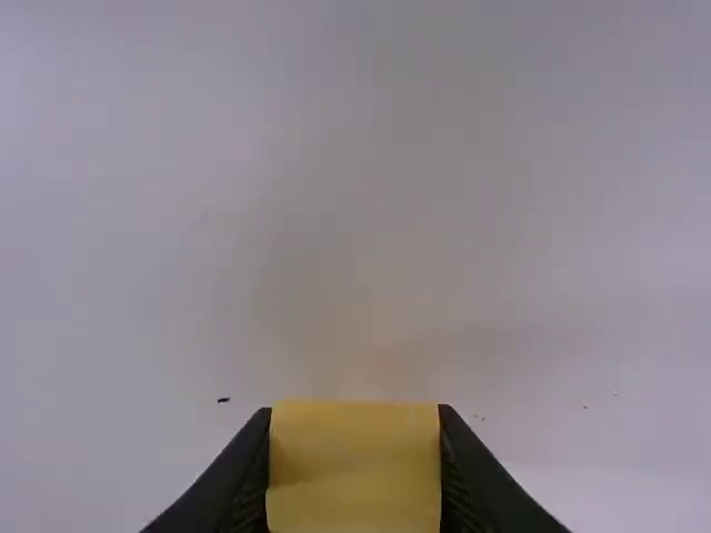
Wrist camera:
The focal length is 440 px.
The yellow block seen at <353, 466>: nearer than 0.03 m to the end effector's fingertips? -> yep
